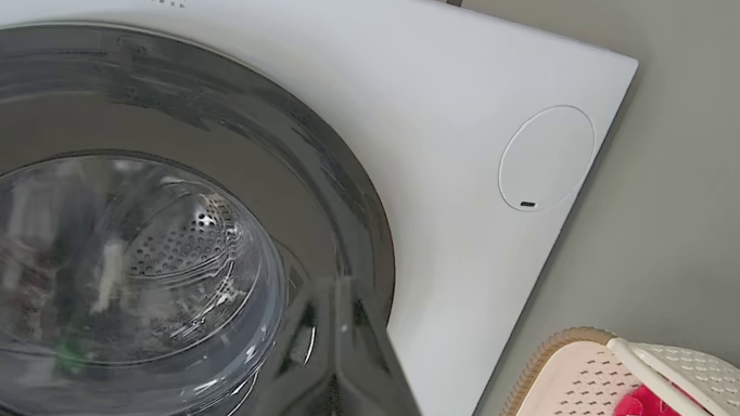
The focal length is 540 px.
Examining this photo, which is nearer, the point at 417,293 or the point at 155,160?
the point at 155,160

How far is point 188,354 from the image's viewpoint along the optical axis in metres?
0.515

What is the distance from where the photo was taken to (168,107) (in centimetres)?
35.1

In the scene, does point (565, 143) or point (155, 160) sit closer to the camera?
point (155, 160)

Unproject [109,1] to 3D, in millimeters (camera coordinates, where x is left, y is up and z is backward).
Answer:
(168, 133, -335)

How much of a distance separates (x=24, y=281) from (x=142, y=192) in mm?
130

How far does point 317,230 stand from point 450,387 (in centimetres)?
28.5

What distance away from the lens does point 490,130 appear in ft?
1.545

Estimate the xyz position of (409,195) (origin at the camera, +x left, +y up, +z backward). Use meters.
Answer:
(-0.033, 0.010, -0.470)

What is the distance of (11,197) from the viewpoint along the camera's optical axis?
38.4 centimetres

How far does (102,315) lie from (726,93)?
0.571 m

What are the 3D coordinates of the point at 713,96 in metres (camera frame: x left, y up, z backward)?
(-0.282, 0.091, -0.461)

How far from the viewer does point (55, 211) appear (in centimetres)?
40.7

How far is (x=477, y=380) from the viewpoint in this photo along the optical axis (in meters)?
0.613

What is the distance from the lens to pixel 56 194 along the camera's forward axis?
15.73 inches

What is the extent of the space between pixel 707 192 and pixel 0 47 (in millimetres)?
525

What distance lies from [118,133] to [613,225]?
0.455 meters

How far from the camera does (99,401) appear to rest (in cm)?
50.0

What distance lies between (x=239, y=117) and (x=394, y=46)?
13.0 centimetres

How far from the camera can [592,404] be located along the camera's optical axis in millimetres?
437

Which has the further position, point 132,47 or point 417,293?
point 417,293
